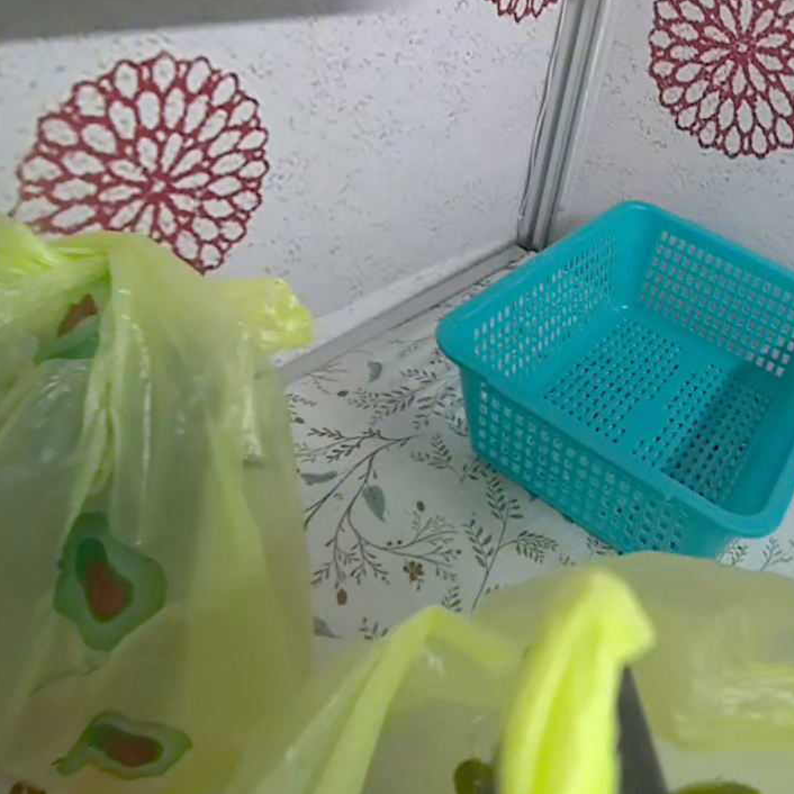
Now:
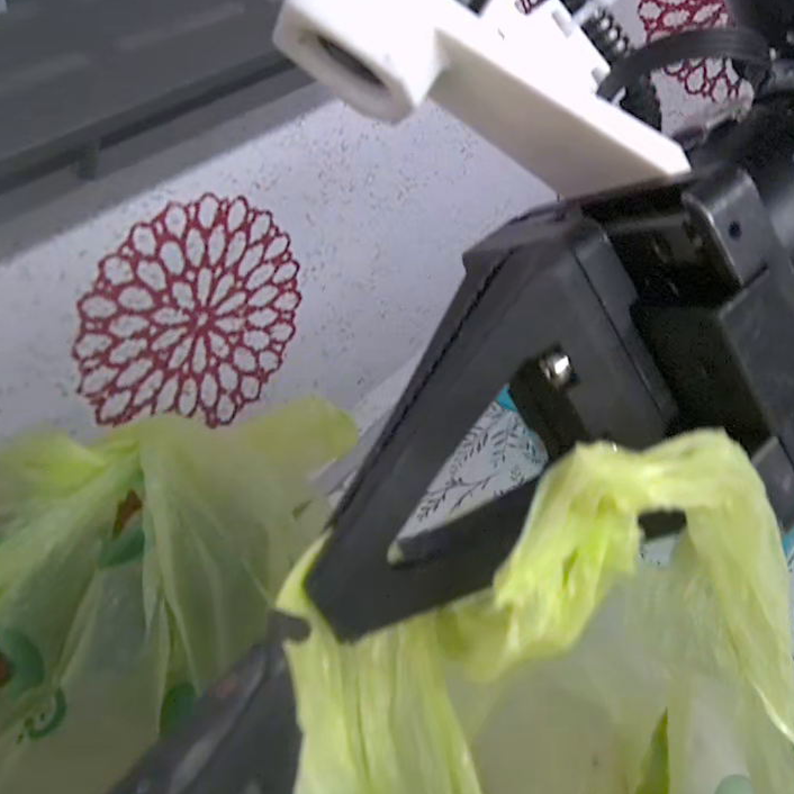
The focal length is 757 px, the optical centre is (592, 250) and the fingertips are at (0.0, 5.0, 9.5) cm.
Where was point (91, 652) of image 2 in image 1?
[11, 443]
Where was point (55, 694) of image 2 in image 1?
out of view
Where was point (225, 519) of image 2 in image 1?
[189, 349]
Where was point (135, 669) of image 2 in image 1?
[56, 474]
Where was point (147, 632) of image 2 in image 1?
[81, 438]
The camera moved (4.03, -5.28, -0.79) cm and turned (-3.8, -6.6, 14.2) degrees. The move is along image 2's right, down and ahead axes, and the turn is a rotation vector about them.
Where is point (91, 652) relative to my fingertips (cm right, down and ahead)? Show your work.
Same point in image 1: (11, 443)
Lens distortion: small, but non-square pixels can throw off triangulation
Estimated depth ≈ 25.5 cm
Right of the camera ≈ -16.8 cm
Down from the camera ≈ 12.7 cm
Offset = (right, down, depth) − fingertips = (-16.8, 12.7, 25.5) − (0.0, 5.0, 9.5) = (-16.8, 7.7, 16.0) cm
Between the fingers? no
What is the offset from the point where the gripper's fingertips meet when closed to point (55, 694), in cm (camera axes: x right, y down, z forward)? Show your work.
Same point in image 1: out of view, so can't triangulate
Estimated depth ≈ 25.2 cm
Right of the camera ≈ -17.9 cm
Down from the camera ≈ 13.9 cm
Offset = (right, down, depth) − fingertips = (-17.9, 13.9, 25.2) − (0.0, 5.0, 9.5) = (-17.9, 8.9, 15.7) cm
Between the fingers? no
